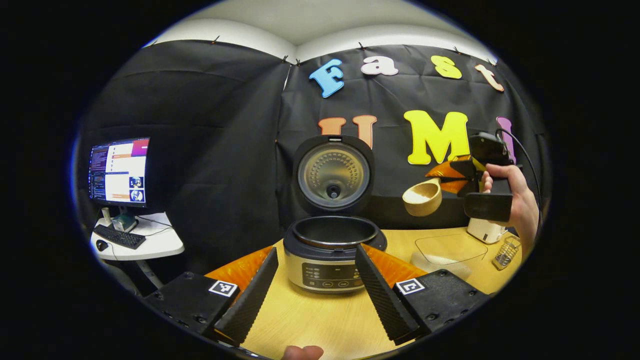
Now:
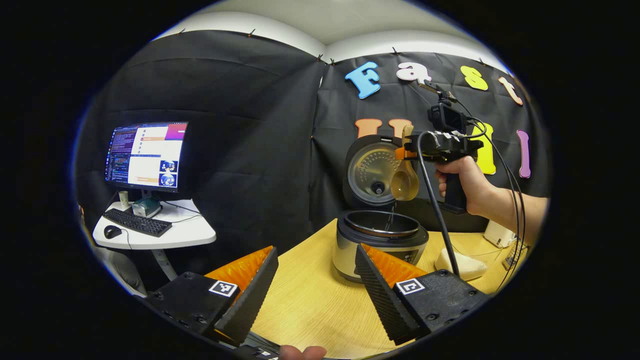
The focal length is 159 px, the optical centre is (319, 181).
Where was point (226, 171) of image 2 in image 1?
[193, 182]
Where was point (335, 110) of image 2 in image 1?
[298, 111]
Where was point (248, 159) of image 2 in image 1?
[213, 169]
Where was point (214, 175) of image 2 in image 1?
[182, 187]
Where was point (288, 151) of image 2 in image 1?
[252, 157]
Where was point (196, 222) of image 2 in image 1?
[166, 234]
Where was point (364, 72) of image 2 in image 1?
[328, 70]
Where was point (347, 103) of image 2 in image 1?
[310, 103]
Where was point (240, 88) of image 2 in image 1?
[202, 97]
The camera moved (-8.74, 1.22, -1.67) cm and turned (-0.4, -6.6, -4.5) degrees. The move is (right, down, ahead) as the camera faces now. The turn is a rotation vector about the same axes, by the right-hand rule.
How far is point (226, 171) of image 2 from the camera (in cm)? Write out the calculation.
Same point in image 1: (193, 182)
Lens distortion: too large to triangulate
Depth: about 68.6 cm
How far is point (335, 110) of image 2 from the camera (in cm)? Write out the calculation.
Same point in image 1: (298, 111)
Lens distortion: too large to triangulate
Depth: about 92.0 cm
